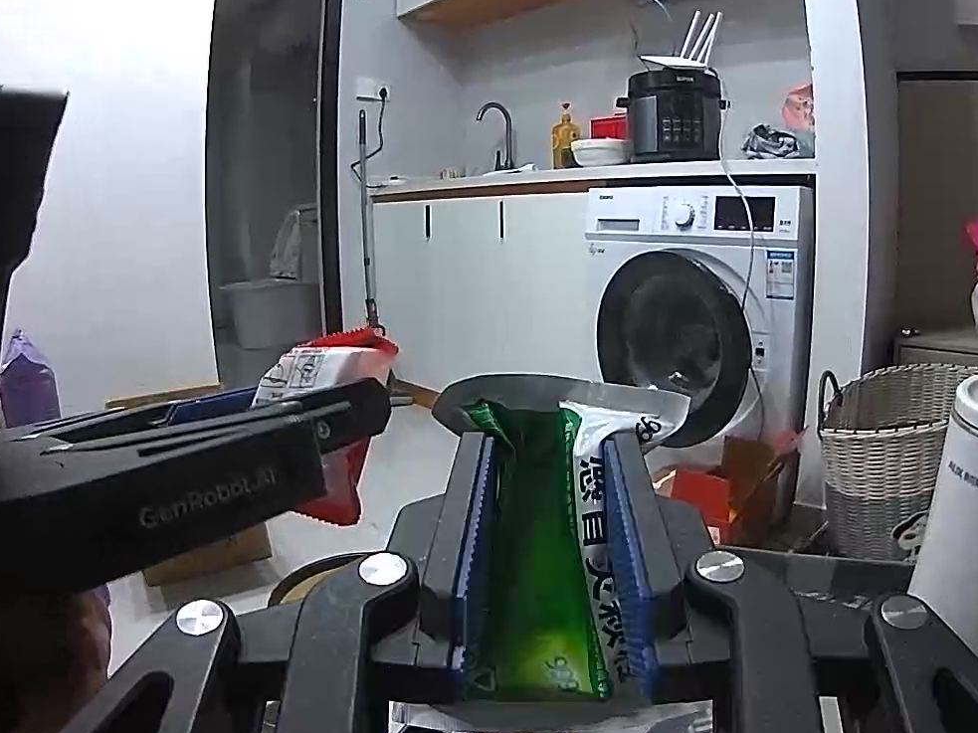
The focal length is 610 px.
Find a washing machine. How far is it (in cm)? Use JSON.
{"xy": [697, 285], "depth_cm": 135.6}
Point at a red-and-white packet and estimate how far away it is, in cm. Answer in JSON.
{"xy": [360, 353], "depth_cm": 18.8}
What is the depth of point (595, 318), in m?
1.606
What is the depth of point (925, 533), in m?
0.357
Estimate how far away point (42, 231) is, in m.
1.072
